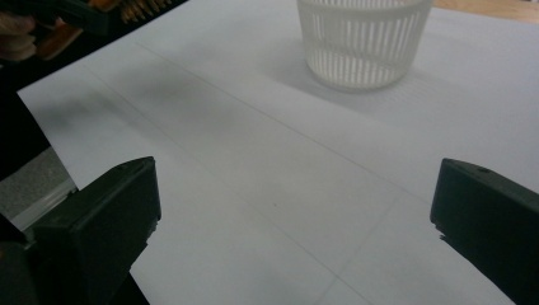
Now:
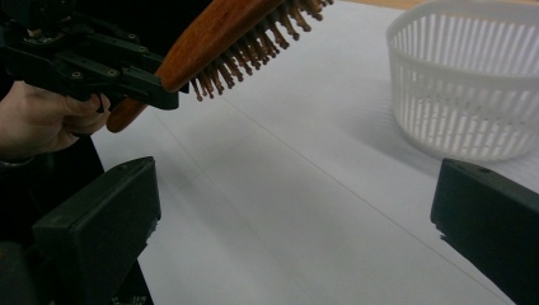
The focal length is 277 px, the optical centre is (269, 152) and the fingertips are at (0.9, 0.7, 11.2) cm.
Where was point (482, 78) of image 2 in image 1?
[368, 13]
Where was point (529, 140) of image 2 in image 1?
[398, 68]
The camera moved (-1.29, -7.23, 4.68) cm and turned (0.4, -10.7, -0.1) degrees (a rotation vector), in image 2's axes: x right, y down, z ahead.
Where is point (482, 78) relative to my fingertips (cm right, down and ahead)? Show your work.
Same point in image 1: (368, 13)
Lens distortion: small
Without the rotation = (368, 13) rotated by (-0.4, 10.7, 0.1) degrees = (431, 3)
Disparity in y = 3 − 78 = -75 px
Pixels from centre = 3 − 152 = -149 px
Depth = (focal length × move down − pixels from centre × move ahead) ÷ disparity = (277 × (-7.23) − (-149) × 4.68) ÷ (-75) = (-2002.71 − (-697.32)) ÷ (-75) = -1305.39 ÷ (-75) = 17.4 cm
Right of the camera ≈ 13.6 cm
Down from the camera ≈ -4.7 cm
From the fingertips = (right, down, depth) − fingertips = (13.6, -4.7, 17.4) − (0.9, 0.7, 11.2) = (12.7, -5.4, 6.2) cm
Is that point where the fingertips would close? no
